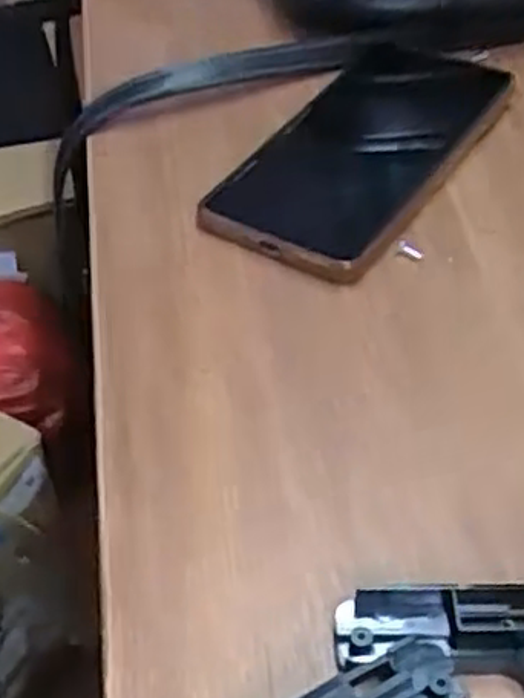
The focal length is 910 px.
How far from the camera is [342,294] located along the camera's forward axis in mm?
356

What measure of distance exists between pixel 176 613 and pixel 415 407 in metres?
0.111

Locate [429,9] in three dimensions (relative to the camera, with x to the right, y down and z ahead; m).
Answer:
(0.081, -0.161, 0.456)

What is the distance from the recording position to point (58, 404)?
1108 mm

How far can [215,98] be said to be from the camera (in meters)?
0.448

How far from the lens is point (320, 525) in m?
0.281

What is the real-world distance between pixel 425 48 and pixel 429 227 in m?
0.135

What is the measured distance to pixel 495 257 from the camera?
1.231ft

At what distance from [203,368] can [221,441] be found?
0.036 metres

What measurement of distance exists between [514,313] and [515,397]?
0.044 meters

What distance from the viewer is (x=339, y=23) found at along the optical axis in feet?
1.576

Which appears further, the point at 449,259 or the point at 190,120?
the point at 190,120

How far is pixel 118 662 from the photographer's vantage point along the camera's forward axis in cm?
25.2

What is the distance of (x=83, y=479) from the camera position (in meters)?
1.094

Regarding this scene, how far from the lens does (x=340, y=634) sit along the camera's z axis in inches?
9.91

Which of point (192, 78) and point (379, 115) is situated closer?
point (192, 78)

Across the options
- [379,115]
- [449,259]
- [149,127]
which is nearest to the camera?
[449,259]

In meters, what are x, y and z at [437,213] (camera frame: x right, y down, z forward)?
(0.074, -0.056, 0.389)

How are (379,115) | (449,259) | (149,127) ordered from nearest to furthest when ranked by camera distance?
(449,259)
(149,127)
(379,115)

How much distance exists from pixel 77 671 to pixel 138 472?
807 millimetres

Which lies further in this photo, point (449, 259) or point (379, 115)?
point (379, 115)

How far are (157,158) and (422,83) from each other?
0.532 feet

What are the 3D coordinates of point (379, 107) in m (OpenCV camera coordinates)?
(0.063, -0.128, 0.504)
